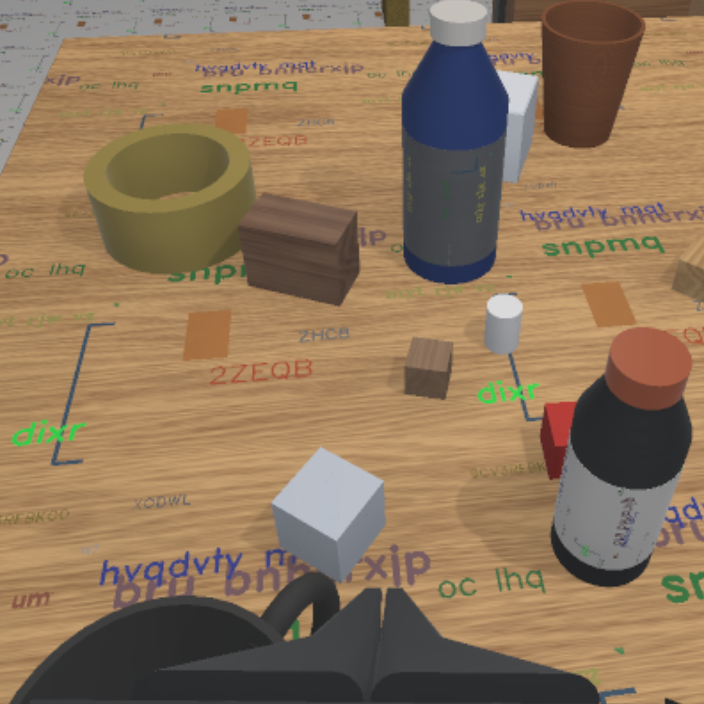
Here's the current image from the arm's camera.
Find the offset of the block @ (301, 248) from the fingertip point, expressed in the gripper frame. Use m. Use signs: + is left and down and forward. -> (0.067, -0.048, 0.334)
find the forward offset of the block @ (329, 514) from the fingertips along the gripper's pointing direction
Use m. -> 0.196
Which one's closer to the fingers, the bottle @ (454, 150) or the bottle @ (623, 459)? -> bottle @ (623, 459)
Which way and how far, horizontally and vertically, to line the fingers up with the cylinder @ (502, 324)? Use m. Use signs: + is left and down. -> (-0.048, -0.007)
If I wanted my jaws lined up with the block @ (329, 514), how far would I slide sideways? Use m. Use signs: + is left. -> 0.035
